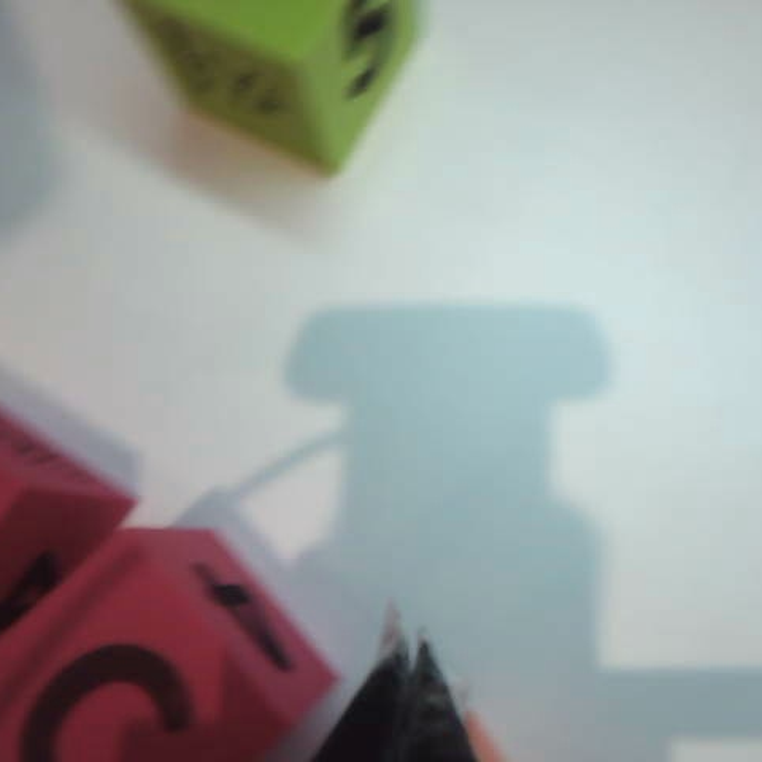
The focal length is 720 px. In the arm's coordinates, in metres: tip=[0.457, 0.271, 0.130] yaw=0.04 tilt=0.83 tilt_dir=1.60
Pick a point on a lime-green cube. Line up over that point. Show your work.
Lime-green cube: pixel (297, 72)
Spot straight below the gripper: (439, 623)
Error right in the picture ~ -0.033 m
Error up in the picture ~ 0.120 m
Picture right, in the arm's axes = (cos(yaw), sin(yaw)) = (cos(0.04), sin(0.04)) = (0.999, 0.040)
Picture up, in the arm's axes = (-sin(yaw), cos(yaw)) = (-0.040, 0.999)
Move = error right * picture right + error up * picture up = -0.033 * (0.999, 0.040) + 0.120 * (-0.040, 0.999) = (-0.038, 0.119) m
New position = tip + move = (0.457, 0.271) + (-0.038, 0.119) = (0.419, 0.390) m
Length of the move = sqrt((-0.038)**2 + 0.119**2) = 0.125 m
Lined up to begin with (within 0.02 m)? 0.125 >= 0.02, so no
